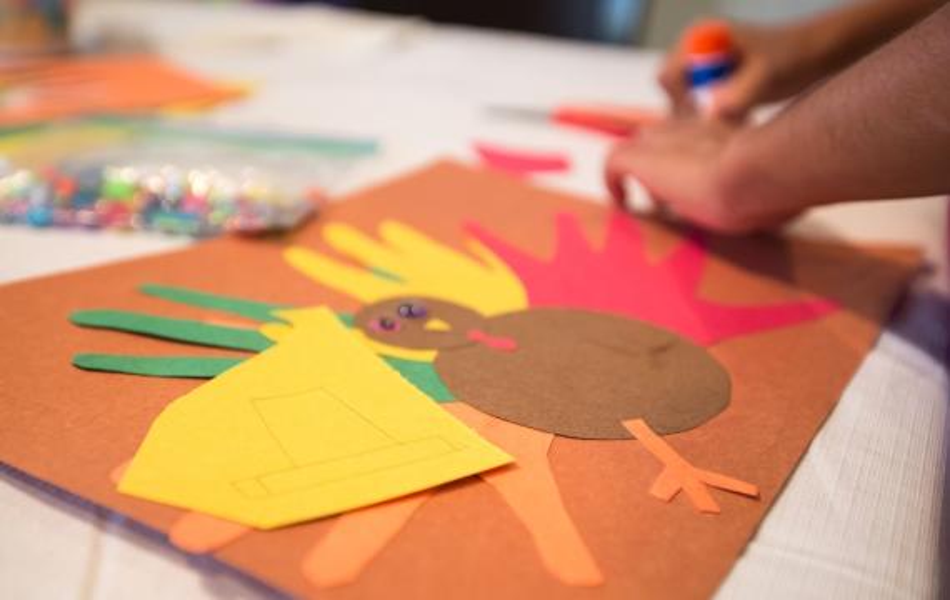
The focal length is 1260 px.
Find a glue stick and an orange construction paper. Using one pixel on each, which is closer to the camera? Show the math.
Glue stick: pixel (709, 60), depth ≈ 74.6 cm
Orange construction paper: pixel (685, 474), depth ≈ 44.3 cm
Compare the depths: 44.3 < 74.6
Answer: orange construction paper
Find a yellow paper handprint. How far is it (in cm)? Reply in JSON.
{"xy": [412, 269], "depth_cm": 57.8}
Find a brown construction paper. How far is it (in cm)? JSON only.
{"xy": [587, 375], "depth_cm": 49.2}
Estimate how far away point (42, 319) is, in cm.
49.8
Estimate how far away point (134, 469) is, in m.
0.418
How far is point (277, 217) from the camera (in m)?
0.613
